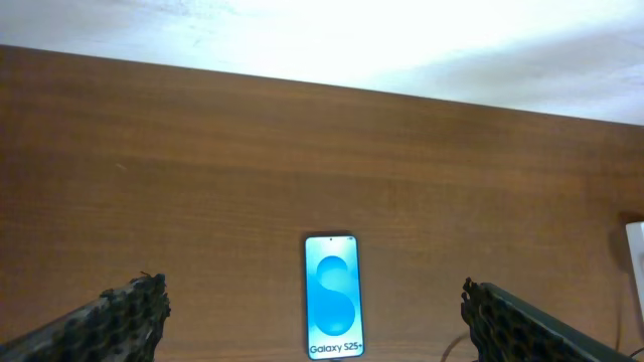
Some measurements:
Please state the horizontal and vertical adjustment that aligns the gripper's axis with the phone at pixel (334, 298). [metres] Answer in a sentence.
The gripper should go 0.016 metres to the right and 0.262 metres down.
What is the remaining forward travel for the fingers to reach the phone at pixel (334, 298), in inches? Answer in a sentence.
The axial distance from the jaws to the phone at pixel (334, 298) is 10.0 inches.
